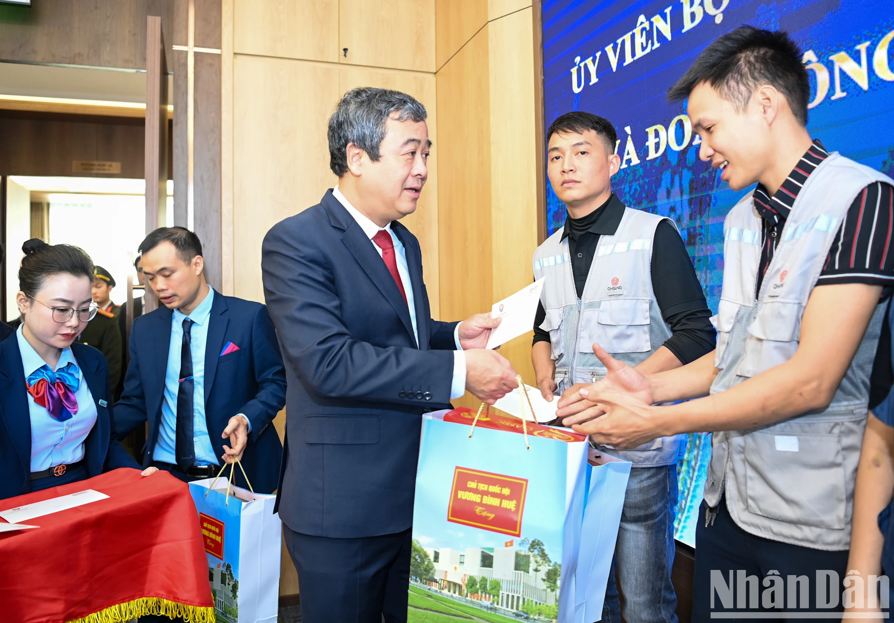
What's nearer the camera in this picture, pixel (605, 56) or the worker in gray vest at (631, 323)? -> the worker in gray vest at (631, 323)
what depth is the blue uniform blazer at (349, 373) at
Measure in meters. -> 1.53 metres
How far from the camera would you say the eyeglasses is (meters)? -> 2.04 metres
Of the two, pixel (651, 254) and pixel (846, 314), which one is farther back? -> pixel (651, 254)
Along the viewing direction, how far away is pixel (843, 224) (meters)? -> 1.33 metres
